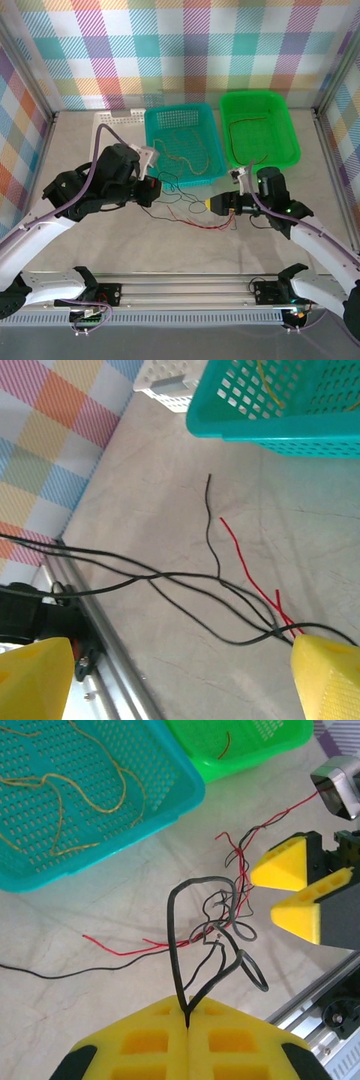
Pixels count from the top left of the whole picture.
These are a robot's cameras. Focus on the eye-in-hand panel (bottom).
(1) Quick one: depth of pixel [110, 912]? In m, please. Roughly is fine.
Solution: Close to 0.39 m.
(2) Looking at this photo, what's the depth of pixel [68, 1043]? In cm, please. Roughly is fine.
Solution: Pixel [68, 1043] sits about 34 cm away.
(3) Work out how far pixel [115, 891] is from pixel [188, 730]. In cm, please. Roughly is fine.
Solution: I get 32 cm.
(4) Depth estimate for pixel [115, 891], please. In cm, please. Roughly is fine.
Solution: 40 cm or so.
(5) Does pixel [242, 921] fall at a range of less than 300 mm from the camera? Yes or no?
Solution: no
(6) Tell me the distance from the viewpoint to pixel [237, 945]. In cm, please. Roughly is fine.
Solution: It's about 43 cm away.
